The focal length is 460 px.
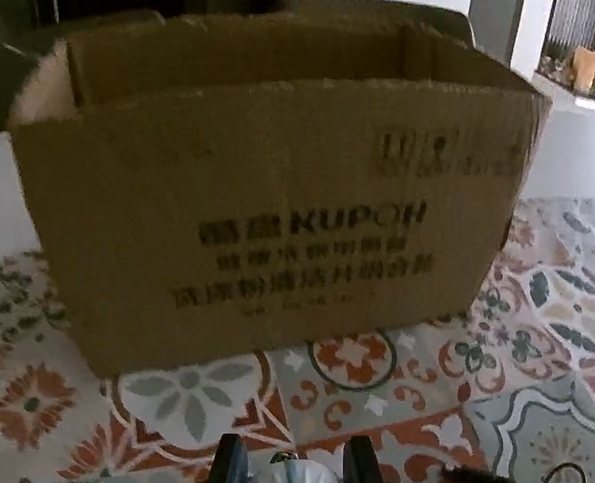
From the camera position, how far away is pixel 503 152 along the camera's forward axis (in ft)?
0.652

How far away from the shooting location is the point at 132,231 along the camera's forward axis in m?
0.176

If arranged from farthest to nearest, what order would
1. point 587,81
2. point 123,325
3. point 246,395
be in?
point 587,81, point 246,395, point 123,325

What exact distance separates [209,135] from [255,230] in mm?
49

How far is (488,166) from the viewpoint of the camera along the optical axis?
20.2cm

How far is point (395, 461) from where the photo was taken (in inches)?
7.86

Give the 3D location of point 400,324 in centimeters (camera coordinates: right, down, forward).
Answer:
(6.1, 4.8, 26.6)

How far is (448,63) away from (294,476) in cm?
25.8

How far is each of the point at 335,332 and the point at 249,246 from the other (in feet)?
0.279

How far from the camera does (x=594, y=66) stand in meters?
2.080

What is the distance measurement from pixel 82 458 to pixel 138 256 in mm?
105

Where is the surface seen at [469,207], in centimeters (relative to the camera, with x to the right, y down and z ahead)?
(8.3, -1.9, 21.6)

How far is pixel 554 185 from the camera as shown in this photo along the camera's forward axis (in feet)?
1.460

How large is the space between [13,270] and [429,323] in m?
0.293

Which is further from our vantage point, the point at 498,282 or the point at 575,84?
the point at 575,84

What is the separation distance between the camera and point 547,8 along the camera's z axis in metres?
2.224

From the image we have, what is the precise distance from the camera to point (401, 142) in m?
0.182

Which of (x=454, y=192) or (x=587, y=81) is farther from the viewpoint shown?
(x=587, y=81)

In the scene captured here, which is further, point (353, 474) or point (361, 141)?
point (361, 141)

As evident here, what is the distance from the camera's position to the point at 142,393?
22.3 centimetres

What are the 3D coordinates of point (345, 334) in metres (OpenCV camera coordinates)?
(0.027, 0.052, 0.257)

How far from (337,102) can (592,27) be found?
311.6 cm

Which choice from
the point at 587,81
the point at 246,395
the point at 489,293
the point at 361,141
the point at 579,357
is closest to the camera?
the point at 361,141
